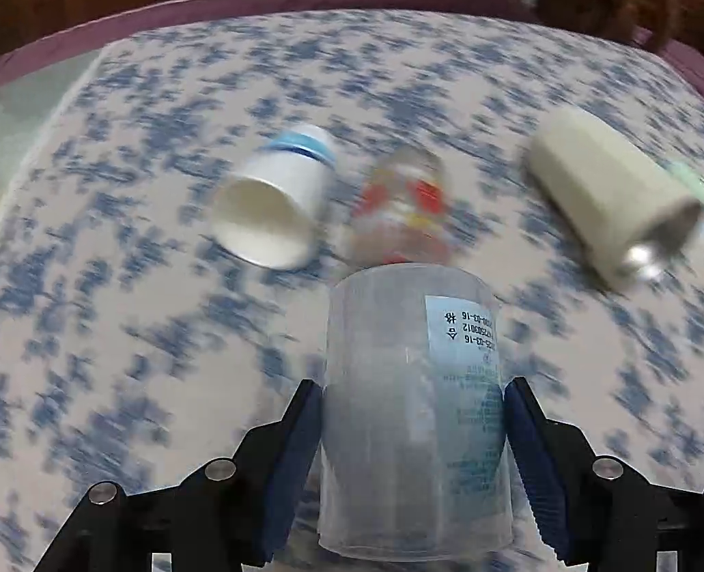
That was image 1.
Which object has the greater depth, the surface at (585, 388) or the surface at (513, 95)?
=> The surface at (513, 95)
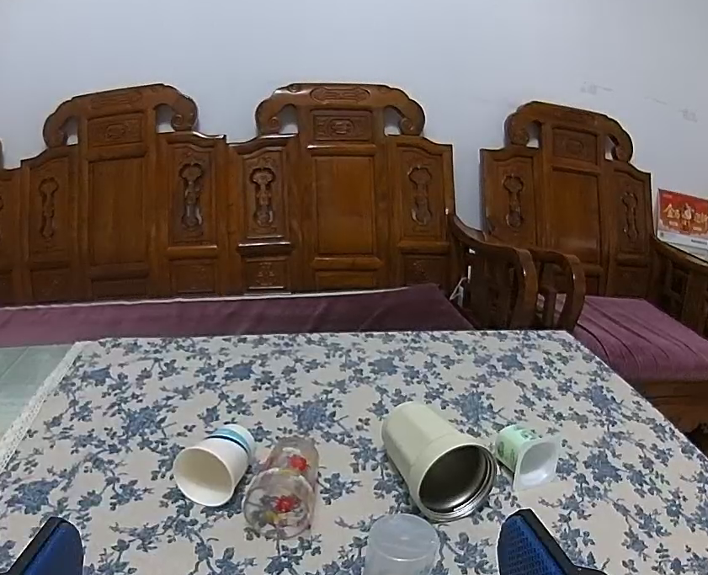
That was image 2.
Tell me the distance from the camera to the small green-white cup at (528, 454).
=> About 54.2 cm
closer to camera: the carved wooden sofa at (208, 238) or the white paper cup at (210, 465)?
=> The white paper cup
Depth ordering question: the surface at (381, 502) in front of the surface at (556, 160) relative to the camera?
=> Yes
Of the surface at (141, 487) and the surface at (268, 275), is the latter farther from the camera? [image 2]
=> Yes
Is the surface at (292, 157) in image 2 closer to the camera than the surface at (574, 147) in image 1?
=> No
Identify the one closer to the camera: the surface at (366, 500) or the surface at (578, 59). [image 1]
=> The surface at (366, 500)
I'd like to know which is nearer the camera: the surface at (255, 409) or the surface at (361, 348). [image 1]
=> The surface at (361, 348)
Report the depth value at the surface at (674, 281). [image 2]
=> About 157.9 cm
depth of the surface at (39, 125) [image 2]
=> About 146.9 cm
